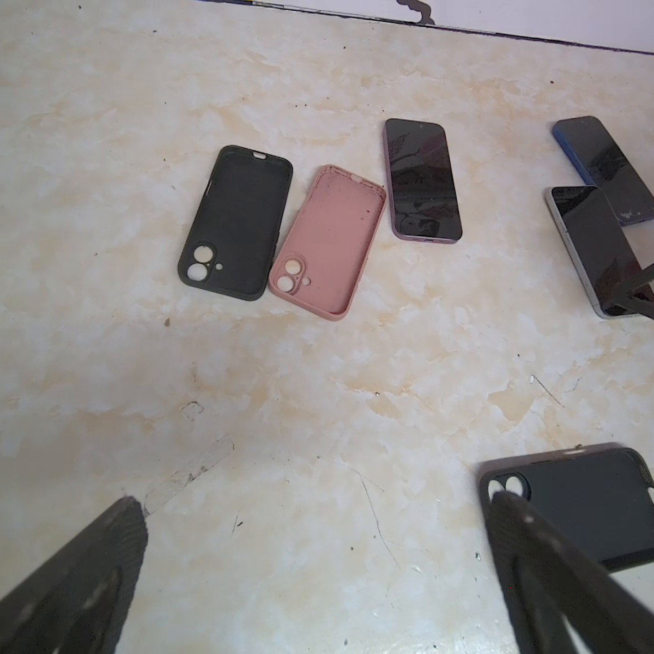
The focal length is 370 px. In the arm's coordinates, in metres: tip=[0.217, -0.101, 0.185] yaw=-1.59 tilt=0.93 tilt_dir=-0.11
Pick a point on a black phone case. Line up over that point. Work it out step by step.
Black phone case: pixel (237, 221)
Where the gripper would land: (277, 512)
Offset right in the picture ≈ -0.045 m
Offset up in the picture ≈ 0.222 m
Picture right, in the arm's axes = (cos(yaw), sin(yaw)) = (cos(-1.59), sin(-1.59)) = (-0.019, -1.000)
Picture up, in the arm's axes = (-sin(yaw), cos(yaw)) = (1.000, -0.019)
Move = offset right × picture right + offset up × picture up = -0.045 × (-0.019, -1.000) + 0.222 × (1.000, -0.019) = (0.223, 0.041) m
Target = tip + move = (0.217, -0.101) + (0.223, 0.041) = (0.440, -0.060) m
Distance to move = √(0.223² + 0.041²) = 0.227 m
Already lined up (within 0.02 m)? 0.227 ≥ 0.02, so no
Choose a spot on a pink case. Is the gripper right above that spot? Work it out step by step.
Pink case: pixel (338, 219)
Where the gripper would land: (277, 512)
Offset right in the picture ≈ 0.050 m
Offset up in the picture ≈ 0.237 m
Picture right, in the arm's axes = (cos(yaw), sin(yaw)) = (cos(-1.59), sin(-1.59)) = (-0.019, -1.000)
Picture up, in the arm's axes = (-sin(yaw), cos(yaw)) = (1.000, -0.019)
Move = offset right × picture right + offset up × picture up = 0.050 × (-0.019, -1.000) + 0.237 × (1.000, -0.019) = (0.236, -0.055) m
Target = tip + move = (0.217, -0.101) + (0.236, -0.055) = (0.453, -0.156) m
Distance to move = √(0.236² + (-0.055)²) = 0.242 m
Lined up (within 0.02 m)? 0.242 ≥ 0.02, so no
